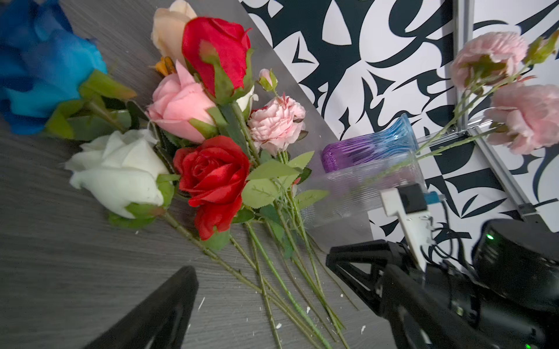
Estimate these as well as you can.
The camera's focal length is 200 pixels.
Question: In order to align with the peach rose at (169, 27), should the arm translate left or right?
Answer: Aligning the TCP with the peach rose at (169, 27) requires a shift to the left.

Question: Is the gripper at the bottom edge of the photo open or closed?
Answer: The gripper is open.

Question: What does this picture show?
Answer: Artificial-looking roses in several colours lie on a grey wood-grain surface, near a clear vase holding pink flowers, a black robot gripper and a black-and-white patterned backdrop.

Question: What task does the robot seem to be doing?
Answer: Arranging artificial flowers

